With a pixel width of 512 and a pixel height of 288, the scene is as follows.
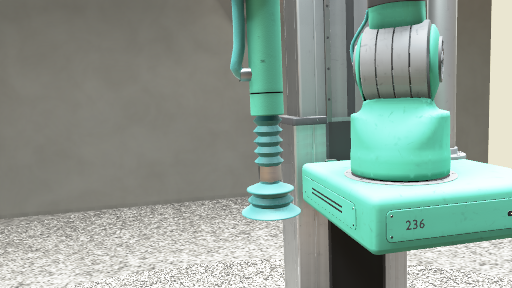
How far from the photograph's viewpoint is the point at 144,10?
12.408ft

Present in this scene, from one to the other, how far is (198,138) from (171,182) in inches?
20.29

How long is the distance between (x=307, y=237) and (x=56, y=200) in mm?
3612

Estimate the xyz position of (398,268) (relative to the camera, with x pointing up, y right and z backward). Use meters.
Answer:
(-0.269, 0.308, -0.865)

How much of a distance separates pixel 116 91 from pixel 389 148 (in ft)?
11.82

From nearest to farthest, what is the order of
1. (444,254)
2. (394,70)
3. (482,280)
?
(394,70) → (482,280) → (444,254)

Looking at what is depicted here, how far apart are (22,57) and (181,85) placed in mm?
1430

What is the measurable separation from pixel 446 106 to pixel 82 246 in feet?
9.21

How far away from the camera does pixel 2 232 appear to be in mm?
3316

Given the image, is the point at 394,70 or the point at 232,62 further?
the point at 394,70

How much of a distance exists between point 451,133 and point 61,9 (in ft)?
12.41

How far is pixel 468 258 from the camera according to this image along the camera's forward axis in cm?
240.6

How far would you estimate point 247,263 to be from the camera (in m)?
2.48

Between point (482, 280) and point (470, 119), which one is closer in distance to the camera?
point (482, 280)

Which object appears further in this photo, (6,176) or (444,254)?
(6,176)

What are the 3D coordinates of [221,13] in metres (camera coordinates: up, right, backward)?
(1.280, -0.338, -3.924)

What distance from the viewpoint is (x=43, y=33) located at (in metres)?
3.63

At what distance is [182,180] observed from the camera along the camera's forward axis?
4.02m

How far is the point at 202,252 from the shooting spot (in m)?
2.69

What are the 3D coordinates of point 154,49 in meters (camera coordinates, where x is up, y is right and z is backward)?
(0.906, -0.973, -3.836)

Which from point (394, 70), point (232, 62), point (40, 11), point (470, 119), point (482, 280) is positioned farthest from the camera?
point (470, 119)

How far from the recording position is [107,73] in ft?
12.39

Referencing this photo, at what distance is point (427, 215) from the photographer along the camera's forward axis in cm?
52.4
